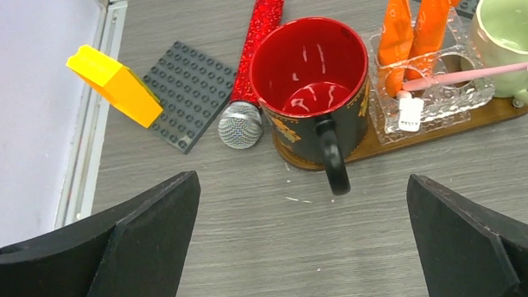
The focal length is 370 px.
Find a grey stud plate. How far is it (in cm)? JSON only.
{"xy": [187, 95], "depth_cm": 48.7}
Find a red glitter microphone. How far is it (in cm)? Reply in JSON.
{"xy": [262, 20], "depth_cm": 49.0}
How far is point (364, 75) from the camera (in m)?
0.305
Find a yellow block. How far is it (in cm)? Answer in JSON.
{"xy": [116, 82], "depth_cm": 40.2}
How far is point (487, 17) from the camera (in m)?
0.379
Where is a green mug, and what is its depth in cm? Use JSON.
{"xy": [520, 22], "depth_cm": 38.8}
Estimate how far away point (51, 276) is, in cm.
6.4
